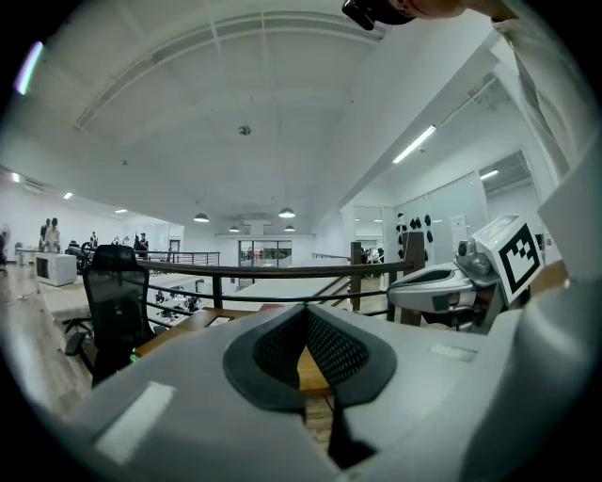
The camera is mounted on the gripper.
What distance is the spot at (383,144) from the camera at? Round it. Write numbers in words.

one hundred twenty-six centimetres

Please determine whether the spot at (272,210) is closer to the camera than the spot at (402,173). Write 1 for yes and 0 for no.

0

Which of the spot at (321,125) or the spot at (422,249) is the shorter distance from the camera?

the spot at (422,249)

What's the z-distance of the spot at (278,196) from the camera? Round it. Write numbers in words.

five hundred eight centimetres

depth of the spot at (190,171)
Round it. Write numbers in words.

three hundred seventeen centimetres

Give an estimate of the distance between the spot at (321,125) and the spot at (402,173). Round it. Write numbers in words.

two hundred thirty-six centimetres

